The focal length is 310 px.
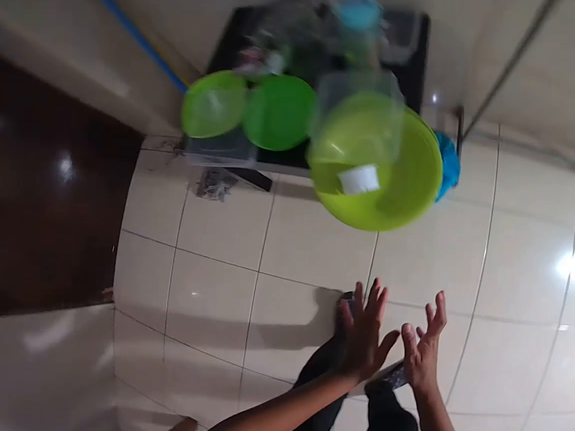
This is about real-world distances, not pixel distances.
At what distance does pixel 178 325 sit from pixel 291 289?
0.56 metres

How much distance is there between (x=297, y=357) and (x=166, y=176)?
943mm

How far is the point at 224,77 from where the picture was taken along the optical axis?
616 mm

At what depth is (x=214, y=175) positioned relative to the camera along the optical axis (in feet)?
3.81

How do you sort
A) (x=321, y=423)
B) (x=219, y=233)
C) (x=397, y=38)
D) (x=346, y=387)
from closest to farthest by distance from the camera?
(x=346, y=387), (x=321, y=423), (x=397, y=38), (x=219, y=233)

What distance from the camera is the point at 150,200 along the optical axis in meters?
1.33

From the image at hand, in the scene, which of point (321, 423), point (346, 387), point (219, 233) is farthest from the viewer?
point (219, 233)

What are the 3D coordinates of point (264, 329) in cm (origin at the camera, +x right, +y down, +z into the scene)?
(-9.9, 42.9, 111.7)

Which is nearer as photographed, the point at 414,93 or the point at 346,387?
the point at 346,387

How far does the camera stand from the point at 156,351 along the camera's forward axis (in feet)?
4.10

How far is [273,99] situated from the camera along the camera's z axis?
591 mm

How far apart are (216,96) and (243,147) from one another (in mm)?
141

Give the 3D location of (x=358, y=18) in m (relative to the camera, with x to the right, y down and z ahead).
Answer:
(0.094, -0.299, 0.386)

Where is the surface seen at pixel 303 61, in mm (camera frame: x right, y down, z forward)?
(21, -291, 532)

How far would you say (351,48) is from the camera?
0.46m

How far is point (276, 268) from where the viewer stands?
1.13m

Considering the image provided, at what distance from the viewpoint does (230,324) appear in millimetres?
1158

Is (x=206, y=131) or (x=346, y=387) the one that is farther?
(x=206, y=131)

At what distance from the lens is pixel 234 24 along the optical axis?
0.66m

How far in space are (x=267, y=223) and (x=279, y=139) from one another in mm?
619

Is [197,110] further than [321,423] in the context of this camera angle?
Yes

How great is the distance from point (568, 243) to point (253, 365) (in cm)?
135.7

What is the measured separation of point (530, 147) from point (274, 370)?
1.32 m
